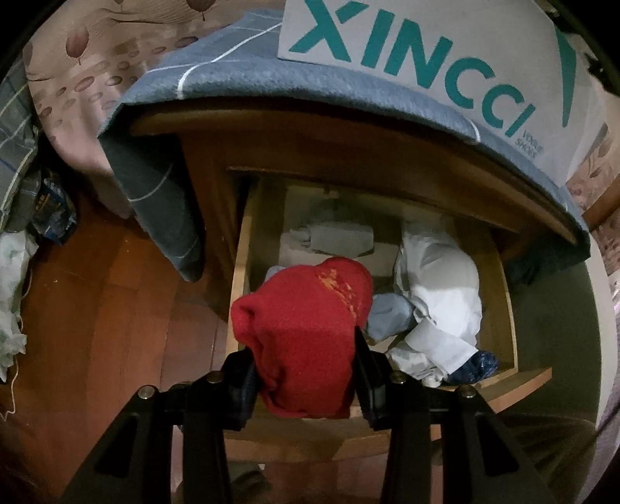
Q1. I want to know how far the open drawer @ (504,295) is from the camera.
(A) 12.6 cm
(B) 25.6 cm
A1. B

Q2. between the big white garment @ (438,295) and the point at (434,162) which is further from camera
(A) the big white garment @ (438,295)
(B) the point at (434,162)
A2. A

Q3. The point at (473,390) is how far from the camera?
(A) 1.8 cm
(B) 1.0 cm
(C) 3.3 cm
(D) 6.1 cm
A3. D

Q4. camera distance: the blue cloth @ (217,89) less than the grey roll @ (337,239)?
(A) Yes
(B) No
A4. A

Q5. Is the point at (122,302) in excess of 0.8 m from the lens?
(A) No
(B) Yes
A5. A

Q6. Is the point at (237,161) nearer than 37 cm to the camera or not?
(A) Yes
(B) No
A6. A

